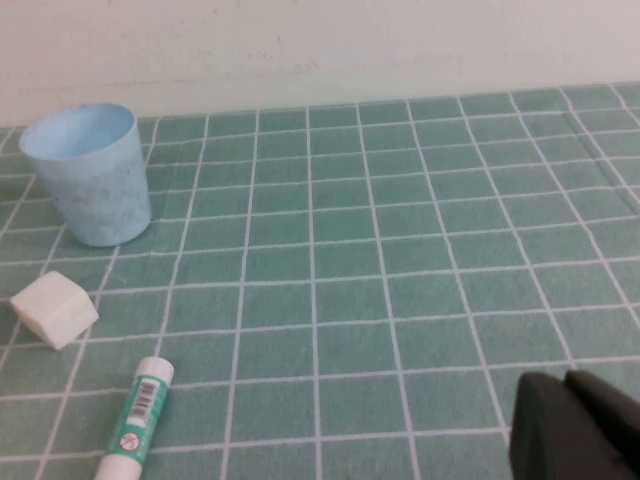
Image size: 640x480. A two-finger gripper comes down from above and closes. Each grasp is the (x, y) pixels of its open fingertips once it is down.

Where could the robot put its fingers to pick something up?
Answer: [[24, 180], [152, 145]]

